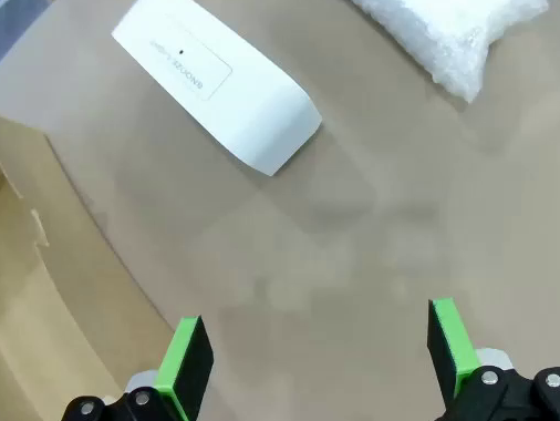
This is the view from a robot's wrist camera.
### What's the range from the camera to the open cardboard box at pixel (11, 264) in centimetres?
approximately 30.8 cm

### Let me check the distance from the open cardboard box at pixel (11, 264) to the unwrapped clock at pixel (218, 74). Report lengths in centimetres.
approximately 26.9 cm

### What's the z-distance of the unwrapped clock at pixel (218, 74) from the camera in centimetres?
approximately 19.4 cm

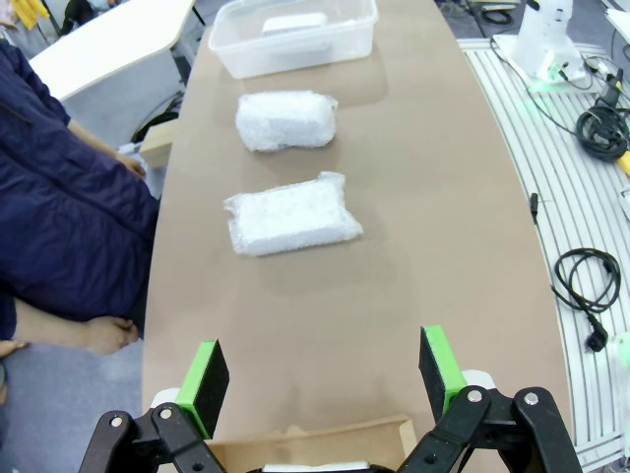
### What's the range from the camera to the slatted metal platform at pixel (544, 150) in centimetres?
approximately 65.2 cm

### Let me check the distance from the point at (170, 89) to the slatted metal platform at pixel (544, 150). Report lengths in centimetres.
approximately 231.1 cm

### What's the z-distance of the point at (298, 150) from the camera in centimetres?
approximately 57.9 cm

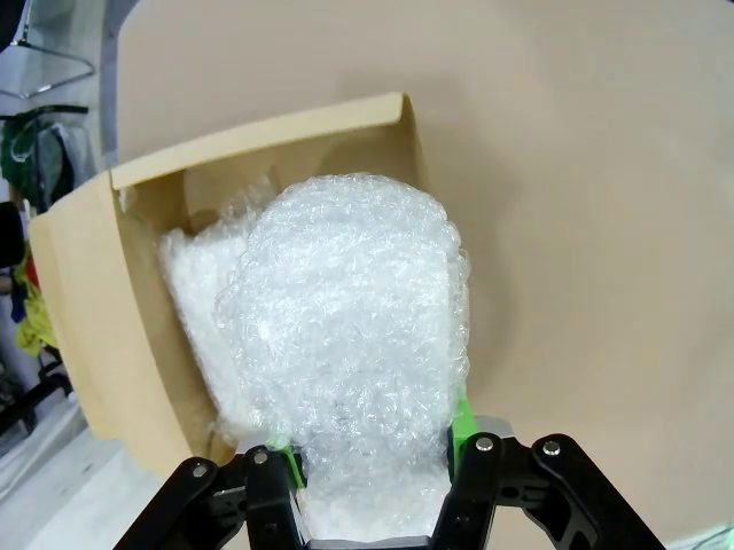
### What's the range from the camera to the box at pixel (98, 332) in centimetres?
approximately 27.4 cm

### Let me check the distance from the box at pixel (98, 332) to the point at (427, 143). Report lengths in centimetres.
approximately 28.4 cm

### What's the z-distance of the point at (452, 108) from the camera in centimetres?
approximately 26.4 cm

